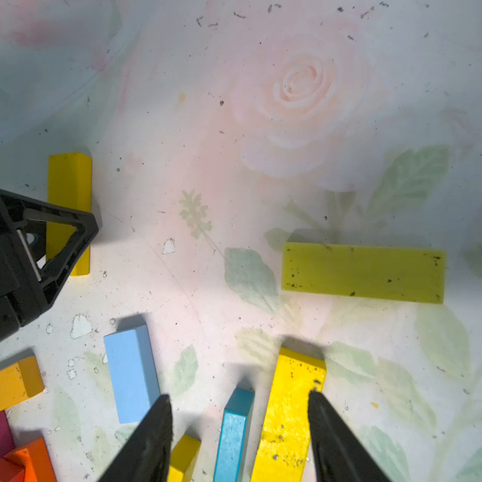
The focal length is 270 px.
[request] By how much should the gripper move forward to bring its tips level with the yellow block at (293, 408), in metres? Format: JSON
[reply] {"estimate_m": 0.047}
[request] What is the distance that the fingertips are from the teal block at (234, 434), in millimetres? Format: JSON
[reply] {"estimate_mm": 89}
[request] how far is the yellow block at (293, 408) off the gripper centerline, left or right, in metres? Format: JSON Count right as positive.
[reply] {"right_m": 0.038}
